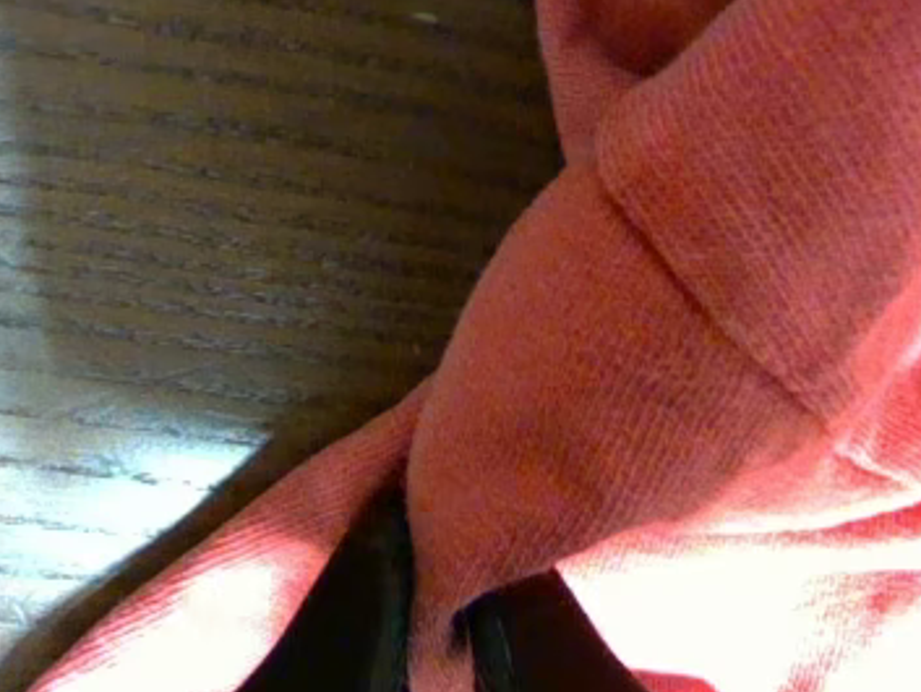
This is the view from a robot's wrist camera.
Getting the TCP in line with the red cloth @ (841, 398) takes 4.2 centimeters to the right and 2.0 centimeters up.
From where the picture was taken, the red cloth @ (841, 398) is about 8.5 centimeters away.
